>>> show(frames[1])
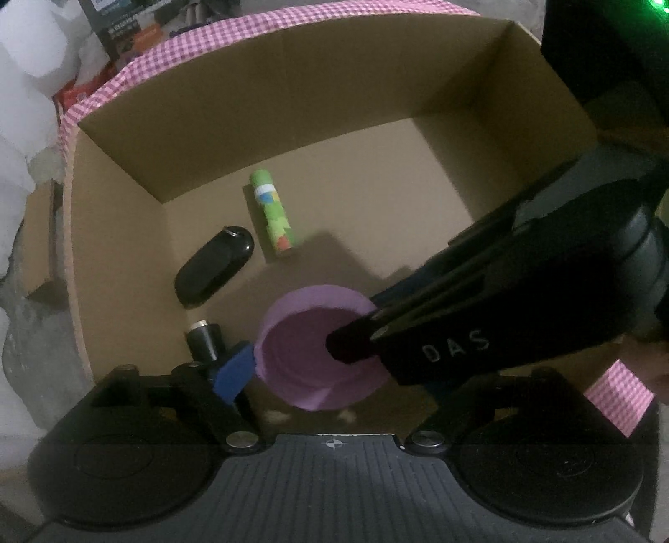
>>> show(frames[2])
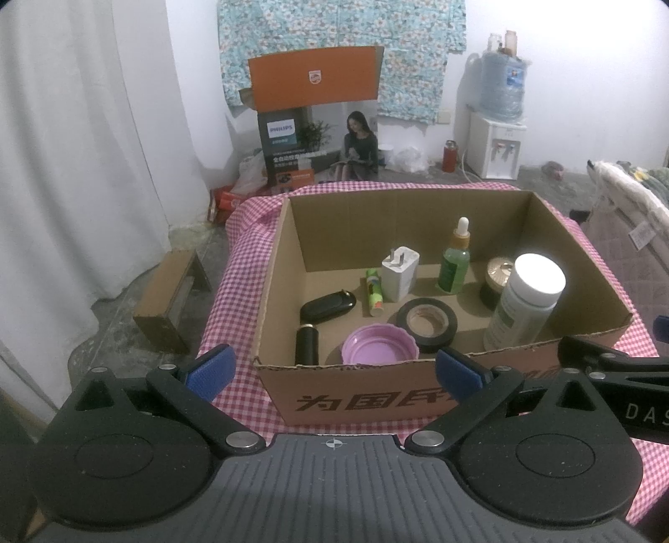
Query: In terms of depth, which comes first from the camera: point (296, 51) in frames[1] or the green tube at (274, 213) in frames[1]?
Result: Closer: point (296, 51) in frames[1]
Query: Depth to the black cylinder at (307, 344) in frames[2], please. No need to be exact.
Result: The camera is 12 inches from the black cylinder at (307, 344) in frames[2].
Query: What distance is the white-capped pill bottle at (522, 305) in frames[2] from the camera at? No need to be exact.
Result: Somewhere near 9 inches.
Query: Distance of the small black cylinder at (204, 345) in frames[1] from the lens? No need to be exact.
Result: It's 7 inches away.
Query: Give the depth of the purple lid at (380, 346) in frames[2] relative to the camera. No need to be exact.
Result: Its depth is about 13 inches.
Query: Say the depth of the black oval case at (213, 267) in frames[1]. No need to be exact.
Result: Close to 8 inches.
